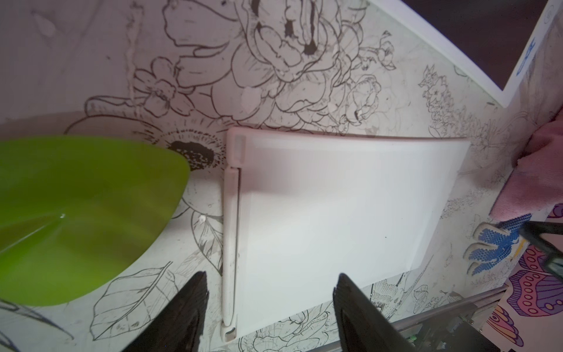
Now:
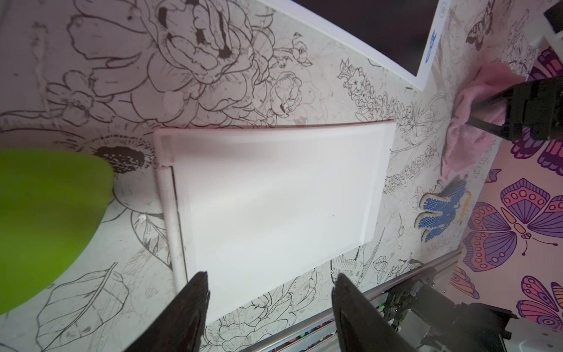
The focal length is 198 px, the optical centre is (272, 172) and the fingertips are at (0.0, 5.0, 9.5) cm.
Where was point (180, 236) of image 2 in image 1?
[235, 242]
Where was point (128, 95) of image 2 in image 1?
[209, 88]
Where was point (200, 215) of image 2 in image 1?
[257, 222]
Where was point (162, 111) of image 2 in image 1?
[239, 108]
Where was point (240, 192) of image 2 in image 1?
[300, 202]
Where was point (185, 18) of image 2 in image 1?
[278, 7]
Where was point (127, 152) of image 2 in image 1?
[198, 149]
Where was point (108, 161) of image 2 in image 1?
[183, 156]
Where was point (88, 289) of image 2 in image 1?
[142, 285]
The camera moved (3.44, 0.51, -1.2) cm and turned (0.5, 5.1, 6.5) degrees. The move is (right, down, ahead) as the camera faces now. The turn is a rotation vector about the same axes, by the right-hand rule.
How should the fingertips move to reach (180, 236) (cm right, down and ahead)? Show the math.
Match in image 1: (235, 242)
Lens distortion: small
Without the rotation = (235, 242) rotated by (-0.5, -5.1, -6.5) degrees = (225, 250)
Disparity in x = 225 - 180 = 45 px
Pixels from centre = 225 - 272 = -47 px
Depth = (focal length * move right - pixels from centre * move ahead) / disparity = (198 * 3.44 - (-47) * (-1.2)) / 45 = (681.12 - 56.4) / 45 = 624.72 / 45 = 13.9 cm
Right of the camera ≈ -6.5 cm
Down from the camera ≈ 4.2 cm
Offset = (right, down, depth) - fingertips = (-6.5, 4.2, 13.9) - (0.0, 5.0, 9.5) = (-6.5, -0.8, 4.4) cm
Between the fingers? no
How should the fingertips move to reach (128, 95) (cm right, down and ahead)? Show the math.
Match in image 1: (209, 88)
Lens distortion: small
Without the rotation = (209, 88) rotated by (-0.5, -5.1, -6.5) degrees = (180, 96)
Disparity in x = 180 - 128 = 52 px
Pixels from centre = 180 - 272 = -92 px
Depth = (focal length * move right - pixels from centre * move ahead) / disparity = (198 * 3.44 - (-92) * (-1.2)) / 52 = (681.12 - 110.4) / 52 = 570.72 / 52 = 11.0 cm
Right of the camera ≈ -8.0 cm
Down from the camera ≈ -4.0 cm
Offset = (right, down, depth) - fingertips = (-8.0, -4.0, 11.0) - (0.0, 5.0, 9.5) = (-8.0, -9.0, 1.5) cm
Between the fingers? no
